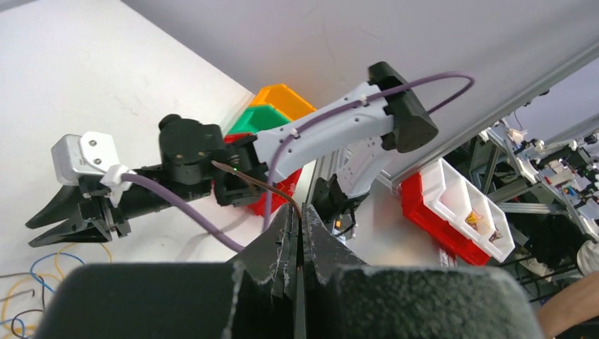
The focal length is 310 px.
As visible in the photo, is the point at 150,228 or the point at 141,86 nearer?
the point at 150,228

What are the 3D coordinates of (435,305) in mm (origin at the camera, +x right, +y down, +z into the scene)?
(13, 13, 30)

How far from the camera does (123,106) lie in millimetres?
597

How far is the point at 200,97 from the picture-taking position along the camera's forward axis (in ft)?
2.41

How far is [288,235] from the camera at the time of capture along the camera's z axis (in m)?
0.10

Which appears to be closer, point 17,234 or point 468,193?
point 17,234

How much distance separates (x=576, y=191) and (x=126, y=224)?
3.59 meters

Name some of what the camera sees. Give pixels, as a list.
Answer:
- thin dark cable (259,183)

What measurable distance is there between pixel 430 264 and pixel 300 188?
480 millimetres

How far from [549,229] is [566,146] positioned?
1023mm

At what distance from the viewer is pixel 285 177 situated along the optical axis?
1.370 ft

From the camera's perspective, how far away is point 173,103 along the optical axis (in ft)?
2.21

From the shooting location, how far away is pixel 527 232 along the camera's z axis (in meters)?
2.89

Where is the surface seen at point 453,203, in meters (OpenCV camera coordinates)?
(0.453, 0.096, 0.927)

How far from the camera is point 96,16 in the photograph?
0.68m

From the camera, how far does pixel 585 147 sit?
2368 millimetres

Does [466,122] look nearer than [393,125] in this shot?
No

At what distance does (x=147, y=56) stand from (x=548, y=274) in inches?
141.02
